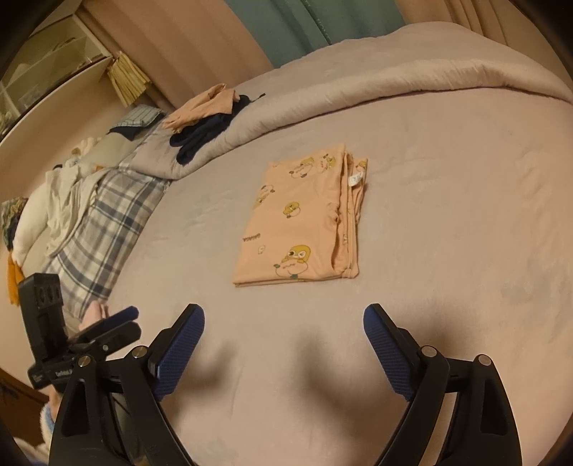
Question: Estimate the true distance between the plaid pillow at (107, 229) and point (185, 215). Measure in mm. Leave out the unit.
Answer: 388

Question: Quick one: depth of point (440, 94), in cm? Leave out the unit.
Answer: 31.6

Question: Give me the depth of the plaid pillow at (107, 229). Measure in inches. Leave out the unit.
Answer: 24.6

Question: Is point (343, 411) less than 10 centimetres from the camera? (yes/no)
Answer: no

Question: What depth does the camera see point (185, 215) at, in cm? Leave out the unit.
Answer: 56.6

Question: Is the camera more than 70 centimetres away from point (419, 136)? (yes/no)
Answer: no

